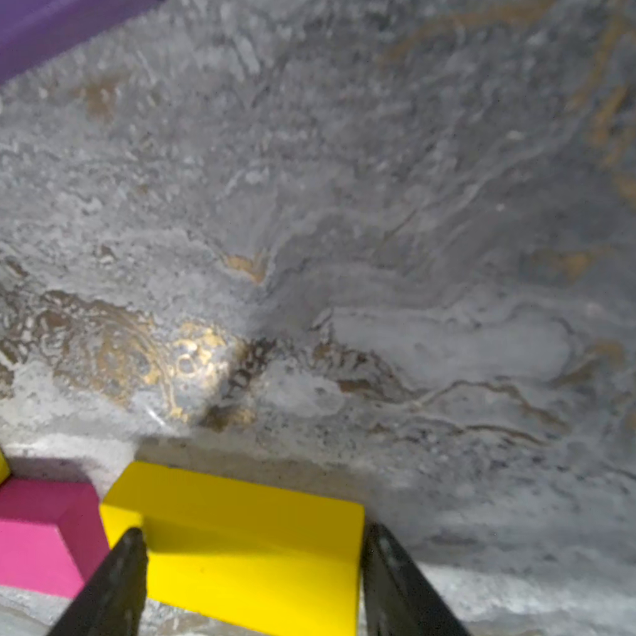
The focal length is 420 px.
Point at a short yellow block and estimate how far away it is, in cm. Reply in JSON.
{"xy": [248, 557], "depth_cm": 9.3}
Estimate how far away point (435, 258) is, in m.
0.072
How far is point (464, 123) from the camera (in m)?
0.063
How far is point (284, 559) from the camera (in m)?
0.090
